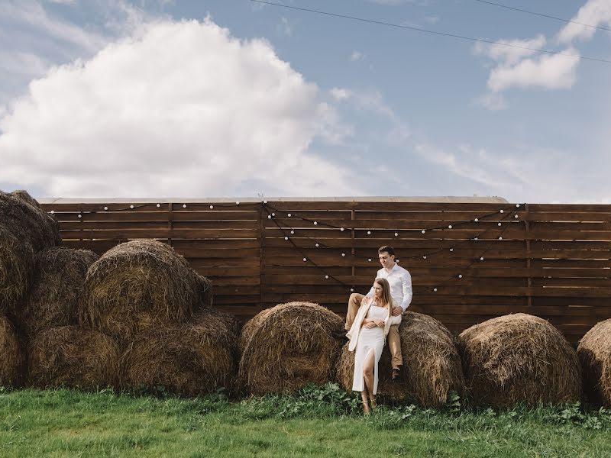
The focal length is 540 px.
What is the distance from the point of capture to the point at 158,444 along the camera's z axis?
4451mm

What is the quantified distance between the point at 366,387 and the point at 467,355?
1307 mm

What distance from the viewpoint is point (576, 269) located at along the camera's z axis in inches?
360

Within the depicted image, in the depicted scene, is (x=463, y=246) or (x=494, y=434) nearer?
(x=494, y=434)

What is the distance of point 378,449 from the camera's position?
173 inches

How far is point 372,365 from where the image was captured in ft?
18.1

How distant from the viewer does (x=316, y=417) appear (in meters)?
5.35

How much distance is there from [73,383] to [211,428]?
7.68 feet

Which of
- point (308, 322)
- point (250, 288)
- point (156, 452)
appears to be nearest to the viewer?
point (156, 452)

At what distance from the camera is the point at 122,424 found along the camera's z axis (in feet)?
16.4

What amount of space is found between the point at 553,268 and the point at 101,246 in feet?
25.1

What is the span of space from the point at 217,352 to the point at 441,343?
2576mm

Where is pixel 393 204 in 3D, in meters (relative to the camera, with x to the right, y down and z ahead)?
(1.49, -0.42, 9.07)

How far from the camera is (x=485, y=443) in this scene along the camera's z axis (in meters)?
4.57

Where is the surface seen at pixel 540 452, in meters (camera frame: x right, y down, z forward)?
(1.96, 1.87, 4.47)

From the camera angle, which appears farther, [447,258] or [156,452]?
[447,258]

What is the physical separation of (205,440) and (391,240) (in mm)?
5293

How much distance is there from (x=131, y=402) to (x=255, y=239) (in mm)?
3822

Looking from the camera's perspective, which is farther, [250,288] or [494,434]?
[250,288]

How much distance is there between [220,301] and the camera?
891 centimetres

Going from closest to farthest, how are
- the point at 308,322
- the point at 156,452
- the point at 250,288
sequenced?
the point at 156,452 → the point at 308,322 → the point at 250,288

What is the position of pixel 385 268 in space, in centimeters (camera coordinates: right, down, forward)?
(95, 47, 637)

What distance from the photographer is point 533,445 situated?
15.3 ft
